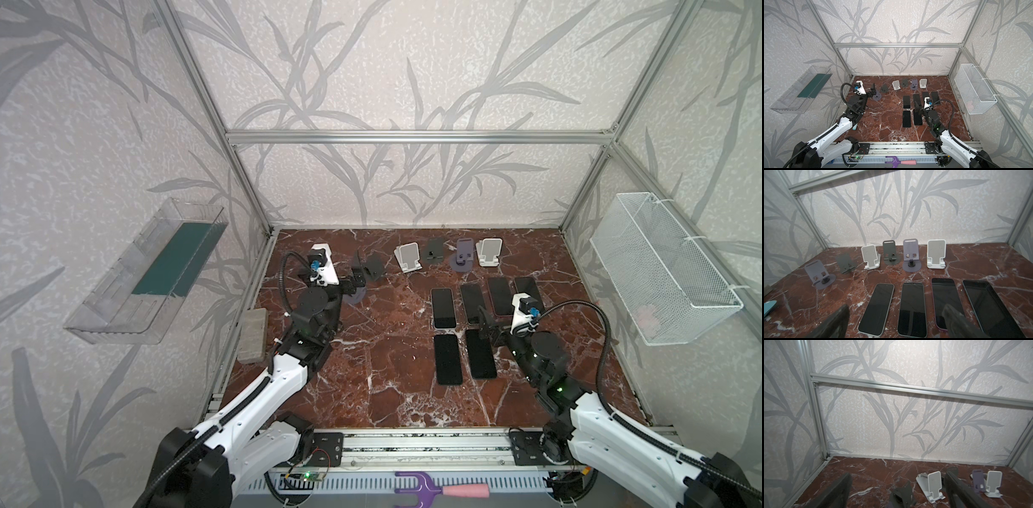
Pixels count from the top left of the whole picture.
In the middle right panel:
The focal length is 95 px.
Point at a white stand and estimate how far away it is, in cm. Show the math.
Position in the image: (869, 257)
Opposite edges: (869, 245), (873, 268)
Apparent span = √((873 - 869)² + (268 - 245)²) = 23 px
Physical span ≈ 10.4 cm
Depth = focal length · physical span / apparent span = 95 · 10.4 / 23 = 43.0 cm
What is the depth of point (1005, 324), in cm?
20.6
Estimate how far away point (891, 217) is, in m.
0.560
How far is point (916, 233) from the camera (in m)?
0.571
